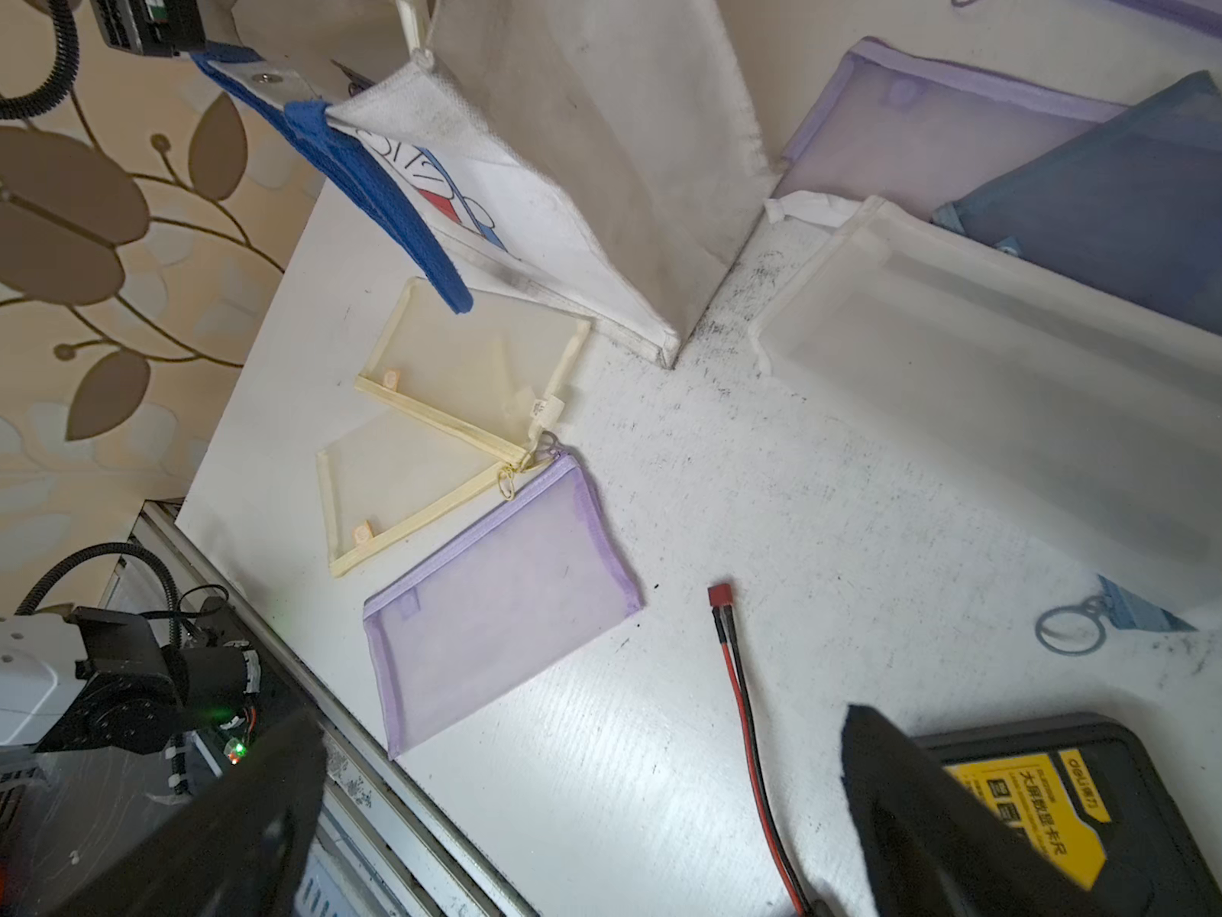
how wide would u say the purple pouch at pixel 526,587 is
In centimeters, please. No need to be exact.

Roughly 12 centimeters.

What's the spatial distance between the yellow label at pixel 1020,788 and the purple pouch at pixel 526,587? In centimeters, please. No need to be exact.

approx 27 centimeters

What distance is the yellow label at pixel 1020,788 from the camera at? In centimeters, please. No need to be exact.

Roughly 22 centimeters from the viewpoint.

